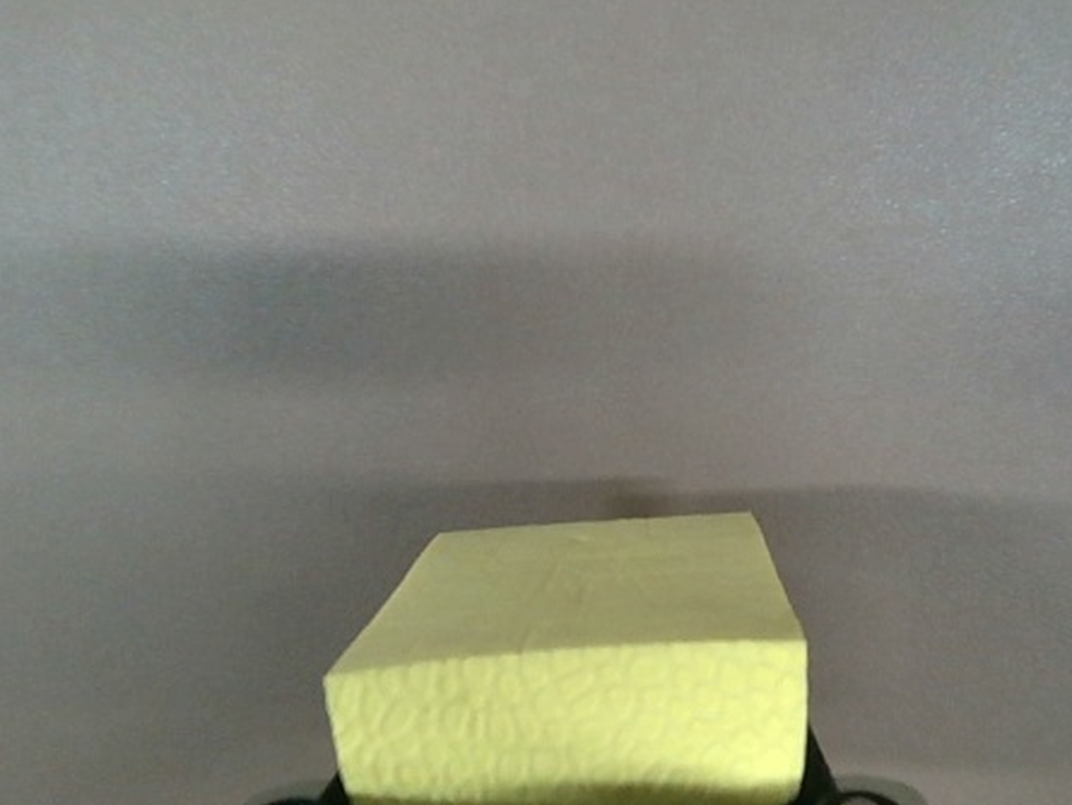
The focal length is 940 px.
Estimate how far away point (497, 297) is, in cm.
21.6
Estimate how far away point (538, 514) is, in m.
0.22
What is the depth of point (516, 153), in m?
0.21
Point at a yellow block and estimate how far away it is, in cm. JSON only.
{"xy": [569, 704], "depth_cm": 11.7}
